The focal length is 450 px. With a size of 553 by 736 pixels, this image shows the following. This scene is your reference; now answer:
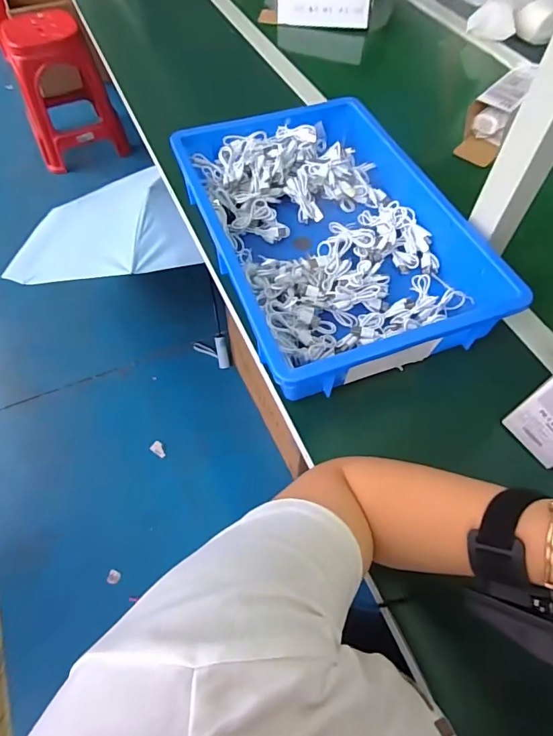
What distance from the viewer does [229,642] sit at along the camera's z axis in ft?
0.581

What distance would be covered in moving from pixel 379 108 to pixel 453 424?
1.091m

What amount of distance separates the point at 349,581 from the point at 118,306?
1.464 metres

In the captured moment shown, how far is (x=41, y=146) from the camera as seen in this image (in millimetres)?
1965

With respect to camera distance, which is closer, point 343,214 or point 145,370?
point 343,214

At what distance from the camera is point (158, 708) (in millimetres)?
157

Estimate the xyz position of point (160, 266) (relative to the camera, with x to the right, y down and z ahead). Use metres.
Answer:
(-0.214, -0.187, 0.818)

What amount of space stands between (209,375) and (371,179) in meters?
0.995

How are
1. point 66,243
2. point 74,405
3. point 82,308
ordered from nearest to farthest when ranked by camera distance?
point 66,243
point 74,405
point 82,308

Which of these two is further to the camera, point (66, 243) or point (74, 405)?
point (74, 405)

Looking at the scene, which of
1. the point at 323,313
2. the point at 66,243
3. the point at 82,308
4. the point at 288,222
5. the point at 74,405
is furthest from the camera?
the point at 82,308

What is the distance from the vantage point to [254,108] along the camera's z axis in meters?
2.113

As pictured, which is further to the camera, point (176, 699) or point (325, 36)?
point (325, 36)

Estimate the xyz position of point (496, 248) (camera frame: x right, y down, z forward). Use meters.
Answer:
(0.265, -0.144, 0.537)

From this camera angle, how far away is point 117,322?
155.2 centimetres

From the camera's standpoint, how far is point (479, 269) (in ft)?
1.706

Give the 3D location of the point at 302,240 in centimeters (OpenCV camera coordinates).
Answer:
(3.6, -17.8, 62.4)

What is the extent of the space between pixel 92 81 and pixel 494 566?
90.74 inches

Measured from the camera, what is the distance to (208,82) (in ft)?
6.770

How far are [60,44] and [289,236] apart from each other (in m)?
1.625

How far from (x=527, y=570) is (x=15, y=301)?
174.4cm

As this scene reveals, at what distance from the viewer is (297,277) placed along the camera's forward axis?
0.537m

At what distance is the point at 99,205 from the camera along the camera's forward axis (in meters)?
1.031
